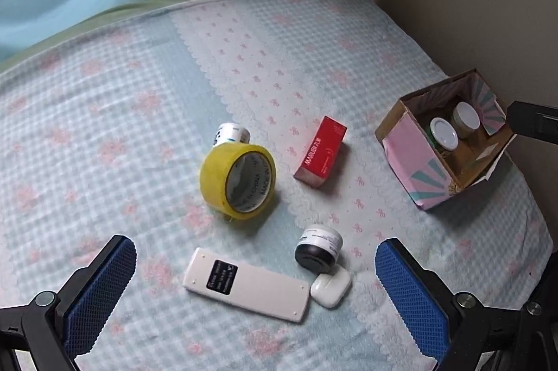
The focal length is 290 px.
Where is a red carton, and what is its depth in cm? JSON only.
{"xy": [317, 164], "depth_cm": 39.8}
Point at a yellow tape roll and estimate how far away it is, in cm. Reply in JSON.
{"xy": [242, 189], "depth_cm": 40.7}
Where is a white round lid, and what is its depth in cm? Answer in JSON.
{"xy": [440, 128], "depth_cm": 43.8}
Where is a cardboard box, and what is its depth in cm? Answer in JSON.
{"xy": [430, 176], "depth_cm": 38.3}
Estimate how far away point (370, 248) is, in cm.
38.6
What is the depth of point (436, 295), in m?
0.07
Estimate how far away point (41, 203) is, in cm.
34.2
